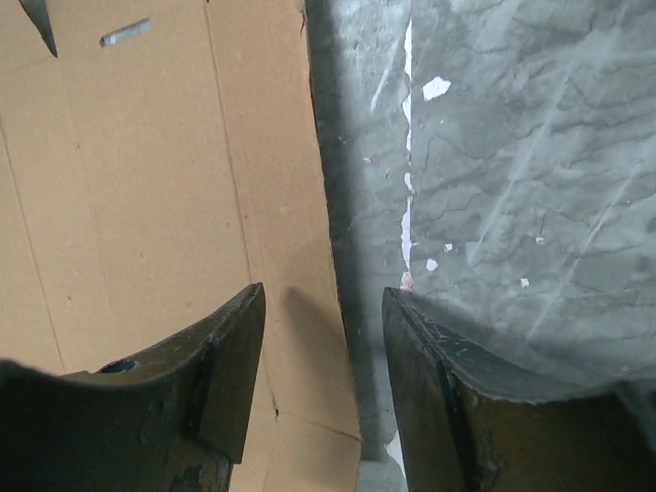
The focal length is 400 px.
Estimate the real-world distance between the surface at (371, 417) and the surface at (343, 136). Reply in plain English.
The vector from the surface at (371, 417) to the surface at (343, 136) has a length of 11 cm.
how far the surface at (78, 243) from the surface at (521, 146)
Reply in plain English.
The distance from the surface at (78, 243) to the surface at (521, 146) is 22 cm.
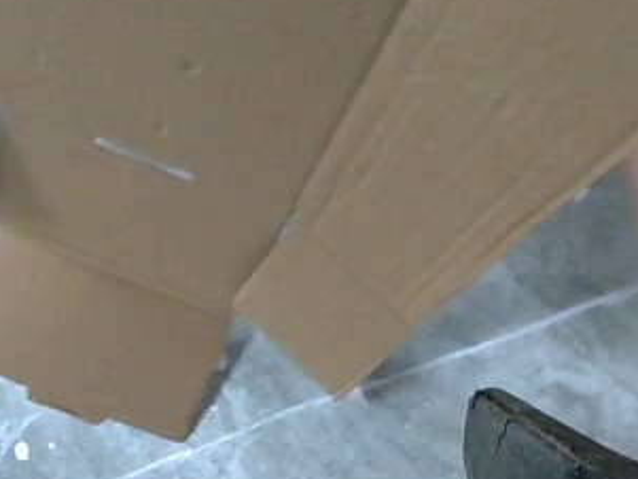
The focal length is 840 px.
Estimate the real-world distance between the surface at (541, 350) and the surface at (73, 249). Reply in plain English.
The vector from the surface at (541, 350) to the surface at (73, 249) has a length of 15 cm.
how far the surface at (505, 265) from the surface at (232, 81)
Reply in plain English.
The distance from the surface at (505, 265) to the surface at (232, 81) is 12 cm.
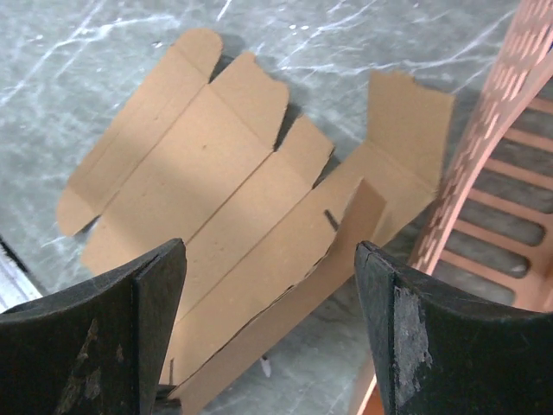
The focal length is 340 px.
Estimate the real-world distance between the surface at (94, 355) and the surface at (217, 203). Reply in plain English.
The vector from the surface at (94, 355) to the surface at (217, 203) has a length of 22 cm.
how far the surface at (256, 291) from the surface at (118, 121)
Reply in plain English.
The distance from the surface at (256, 291) to the surface at (118, 121) is 22 cm.
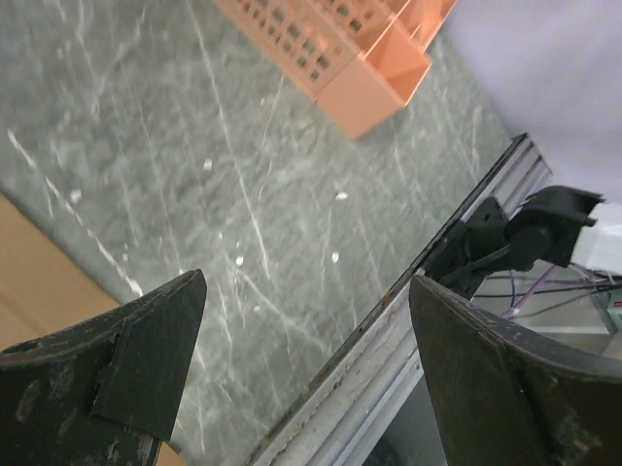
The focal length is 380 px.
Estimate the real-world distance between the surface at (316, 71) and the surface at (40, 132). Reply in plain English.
The vector from the surface at (316, 71) to the surface at (40, 132) has a length of 26 cm.
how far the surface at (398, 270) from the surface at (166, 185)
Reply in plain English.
The distance from the surface at (398, 270) to the surface at (166, 185) is 27 cm.
